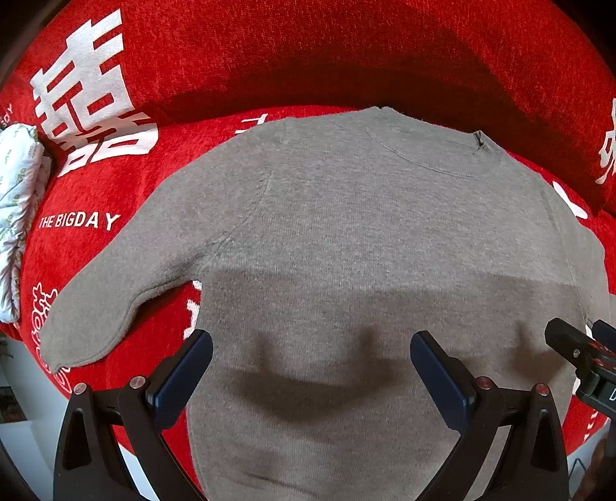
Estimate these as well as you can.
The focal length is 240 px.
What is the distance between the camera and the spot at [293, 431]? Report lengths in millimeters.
Somewhere near 110 millimeters.
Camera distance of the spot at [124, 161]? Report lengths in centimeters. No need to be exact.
24 centimeters from the camera.
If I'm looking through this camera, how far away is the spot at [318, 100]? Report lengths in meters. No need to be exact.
About 0.22 meters from the camera.
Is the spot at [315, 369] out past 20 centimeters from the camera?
no
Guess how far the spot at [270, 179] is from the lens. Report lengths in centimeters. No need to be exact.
Approximately 16 centimeters.
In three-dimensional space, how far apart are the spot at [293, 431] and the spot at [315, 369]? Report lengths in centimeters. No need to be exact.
Around 4 centimeters.
